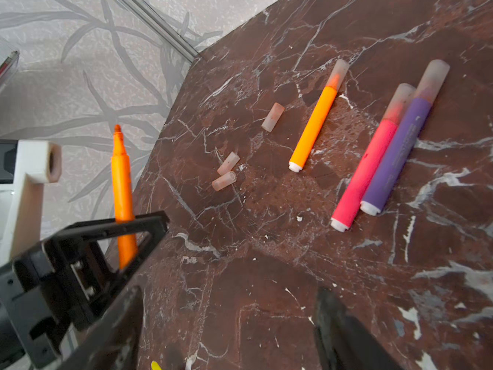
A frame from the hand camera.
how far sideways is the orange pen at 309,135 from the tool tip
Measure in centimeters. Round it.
right: 10 cm
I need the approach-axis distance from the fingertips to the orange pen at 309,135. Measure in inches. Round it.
8 in
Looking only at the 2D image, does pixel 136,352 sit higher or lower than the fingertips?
lower
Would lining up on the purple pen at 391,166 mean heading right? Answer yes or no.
yes
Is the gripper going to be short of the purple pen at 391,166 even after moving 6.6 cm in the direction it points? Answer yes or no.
yes
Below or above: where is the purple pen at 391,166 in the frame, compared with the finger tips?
above
